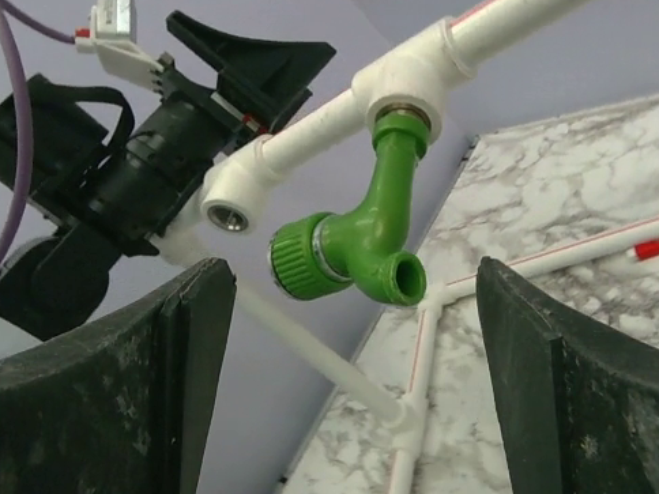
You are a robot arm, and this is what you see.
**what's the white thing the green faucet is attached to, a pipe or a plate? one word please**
pipe

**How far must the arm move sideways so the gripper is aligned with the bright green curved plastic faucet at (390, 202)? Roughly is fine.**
right by 13 millimetres

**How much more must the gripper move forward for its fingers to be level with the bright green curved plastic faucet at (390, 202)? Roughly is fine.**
around 62 millimetres

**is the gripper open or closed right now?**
it's open

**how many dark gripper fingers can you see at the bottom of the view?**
two

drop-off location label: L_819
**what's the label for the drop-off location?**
the drop-off location label is L_819.

